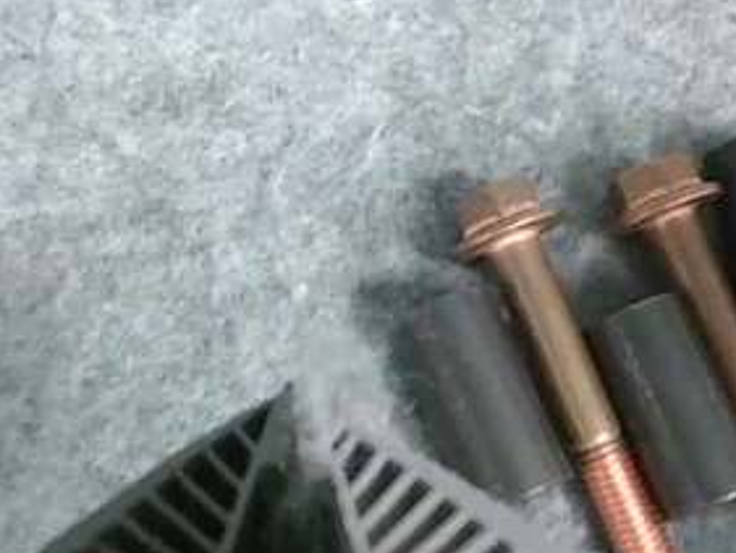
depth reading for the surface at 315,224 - 20.2 centimeters
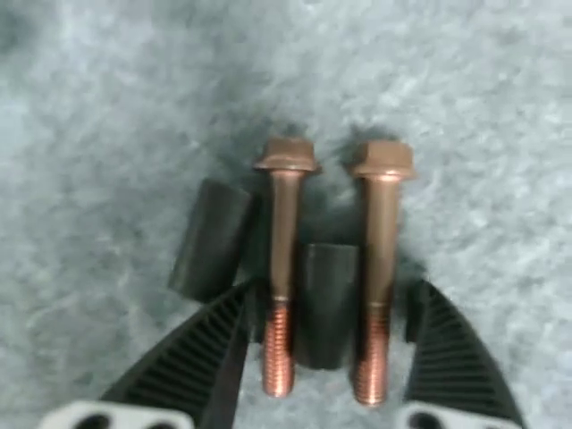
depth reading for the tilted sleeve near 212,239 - 11.2 centimeters
